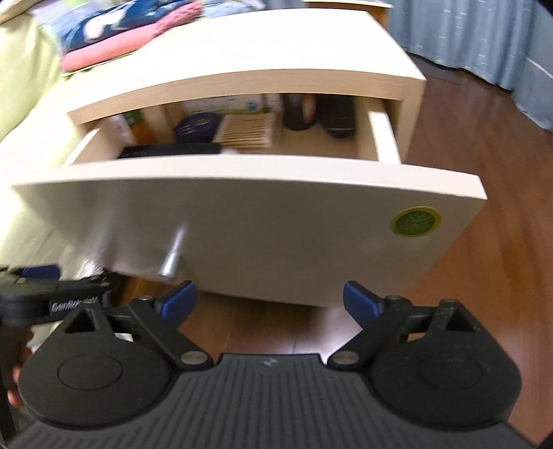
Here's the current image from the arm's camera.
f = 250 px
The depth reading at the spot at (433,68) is 45.5 in.
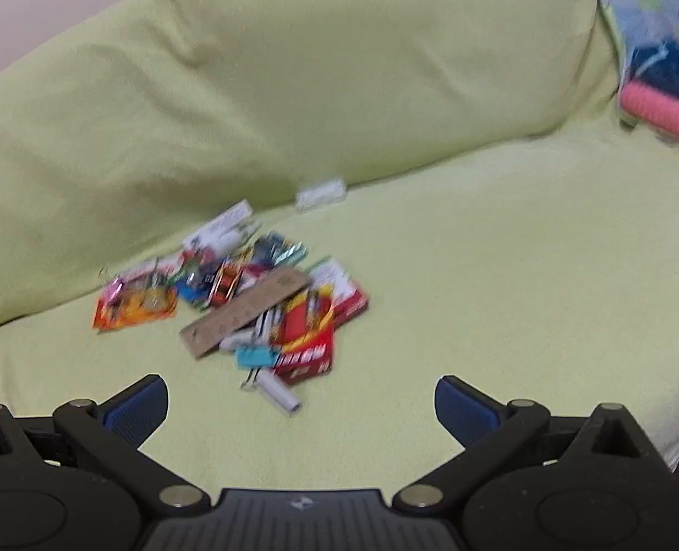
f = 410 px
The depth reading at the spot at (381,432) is 12.4 in.
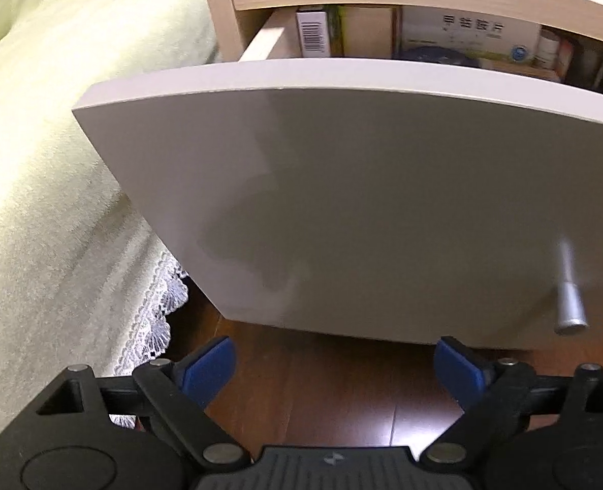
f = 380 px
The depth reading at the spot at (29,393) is 9.0 in.
